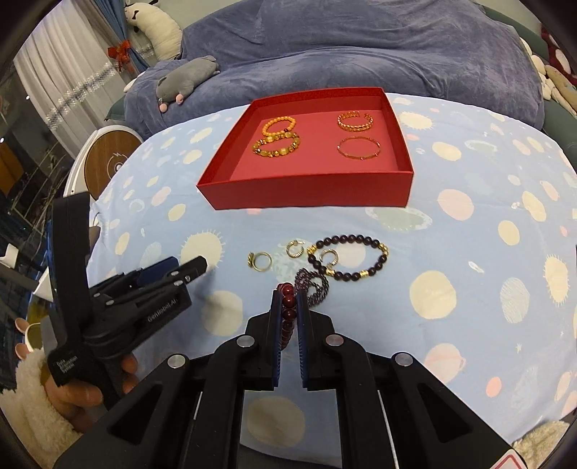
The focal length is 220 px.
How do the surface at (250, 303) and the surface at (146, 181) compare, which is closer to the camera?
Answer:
surface at (250, 303)
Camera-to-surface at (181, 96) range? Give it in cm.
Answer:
87
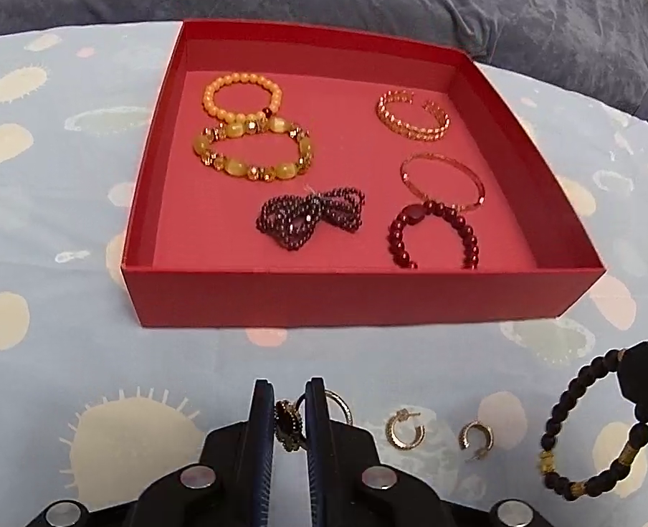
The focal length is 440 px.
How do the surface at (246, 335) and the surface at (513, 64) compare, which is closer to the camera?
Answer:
surface at (246, 335)
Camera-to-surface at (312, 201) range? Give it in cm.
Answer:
24
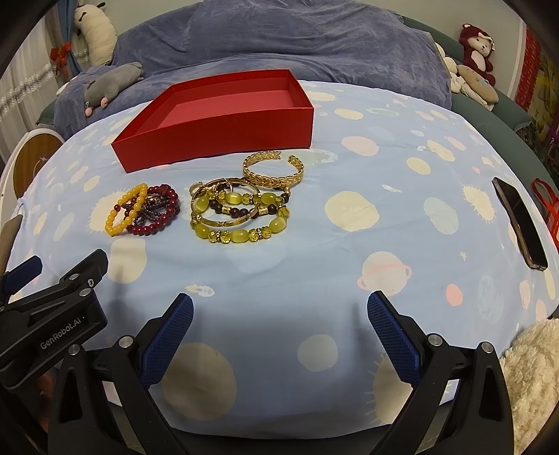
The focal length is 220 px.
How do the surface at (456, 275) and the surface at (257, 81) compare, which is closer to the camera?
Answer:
surface at (456, 275)
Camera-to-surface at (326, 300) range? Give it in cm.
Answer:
13
